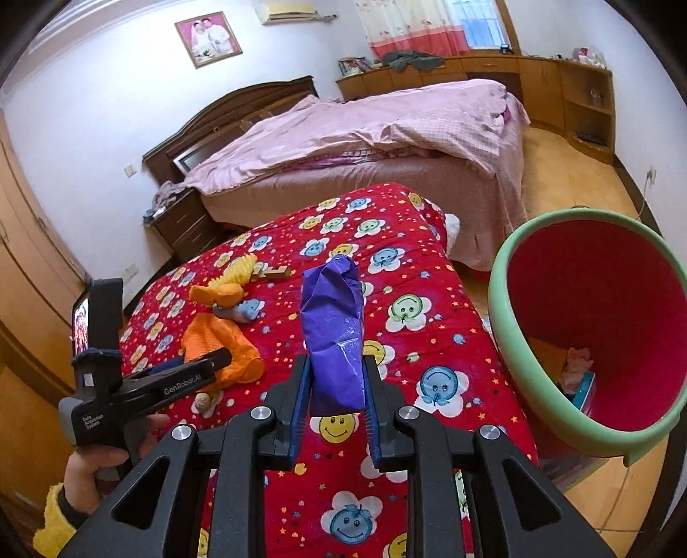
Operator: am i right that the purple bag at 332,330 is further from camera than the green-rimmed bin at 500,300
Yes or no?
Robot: No.
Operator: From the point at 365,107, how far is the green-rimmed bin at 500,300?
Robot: 1.806 metres.
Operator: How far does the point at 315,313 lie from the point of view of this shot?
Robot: 0.130 metres.
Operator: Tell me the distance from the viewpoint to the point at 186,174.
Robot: 1.699 metres.
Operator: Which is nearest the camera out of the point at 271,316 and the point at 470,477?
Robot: The point at 470,477.
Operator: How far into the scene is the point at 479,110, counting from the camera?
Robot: 0.731 metres.
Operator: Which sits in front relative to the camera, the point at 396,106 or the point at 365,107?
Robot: The point at 396,106.
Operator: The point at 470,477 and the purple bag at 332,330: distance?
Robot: 0.087 metres.
